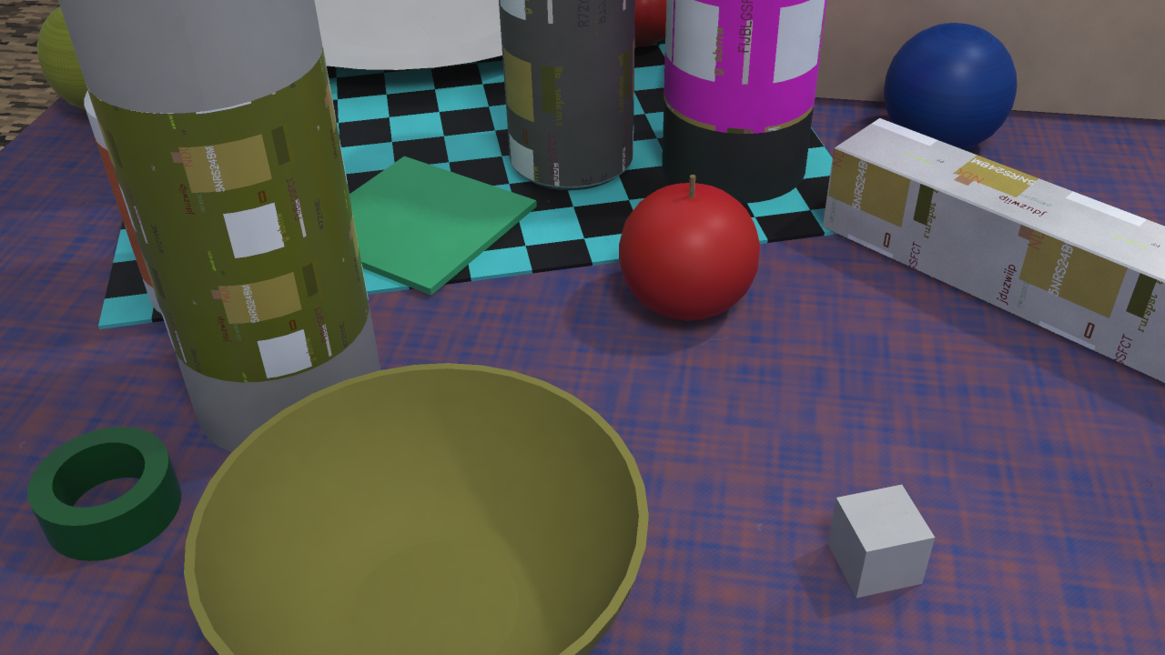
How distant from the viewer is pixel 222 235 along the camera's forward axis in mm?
366

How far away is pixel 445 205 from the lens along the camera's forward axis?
55.9 centimetres

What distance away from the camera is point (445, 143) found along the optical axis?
615 mm

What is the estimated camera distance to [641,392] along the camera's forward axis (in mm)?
458

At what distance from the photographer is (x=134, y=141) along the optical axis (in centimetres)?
34.8

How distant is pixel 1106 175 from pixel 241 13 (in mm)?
451

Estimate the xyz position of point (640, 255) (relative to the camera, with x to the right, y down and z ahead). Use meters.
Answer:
(0.024, -0.030, 0.465)

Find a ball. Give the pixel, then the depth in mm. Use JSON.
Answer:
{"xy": [951, 85], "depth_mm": 555}

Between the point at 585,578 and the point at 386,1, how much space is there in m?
0.515

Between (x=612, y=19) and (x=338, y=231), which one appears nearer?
(x=338, y=231)

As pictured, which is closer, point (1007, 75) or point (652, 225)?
point (652, 225)

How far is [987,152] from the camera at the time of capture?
1.969ft

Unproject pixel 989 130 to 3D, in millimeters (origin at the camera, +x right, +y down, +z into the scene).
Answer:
(209, -101, 572)

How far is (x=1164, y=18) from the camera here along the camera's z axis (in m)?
0.585

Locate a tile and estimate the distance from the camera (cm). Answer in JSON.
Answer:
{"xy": [429, 222], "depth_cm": 54.8}

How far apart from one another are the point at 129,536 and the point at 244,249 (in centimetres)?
11.3

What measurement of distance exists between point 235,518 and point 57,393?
0.153m

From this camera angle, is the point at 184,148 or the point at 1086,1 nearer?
the point at 184,148

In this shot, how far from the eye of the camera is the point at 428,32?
0.718 meters
